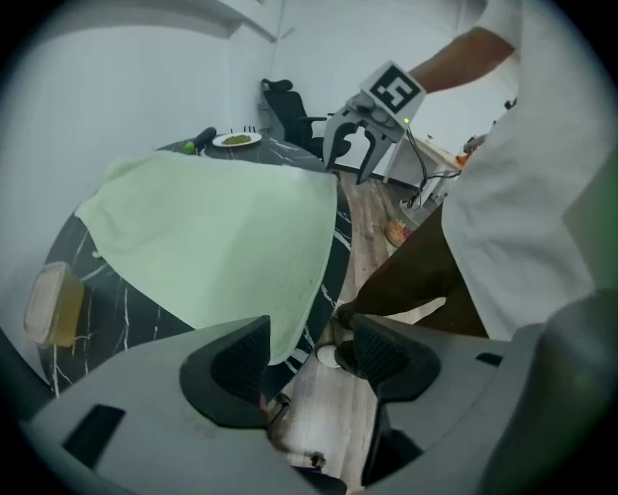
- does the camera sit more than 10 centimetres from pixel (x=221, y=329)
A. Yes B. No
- B
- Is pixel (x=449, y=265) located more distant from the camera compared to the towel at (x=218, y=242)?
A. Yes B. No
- A
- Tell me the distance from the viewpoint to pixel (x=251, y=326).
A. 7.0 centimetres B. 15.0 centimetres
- A
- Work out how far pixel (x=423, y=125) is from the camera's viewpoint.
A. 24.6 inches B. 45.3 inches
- B
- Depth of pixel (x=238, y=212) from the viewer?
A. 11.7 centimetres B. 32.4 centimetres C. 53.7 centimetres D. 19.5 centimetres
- D
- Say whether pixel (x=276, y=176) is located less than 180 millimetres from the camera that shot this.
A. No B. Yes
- A
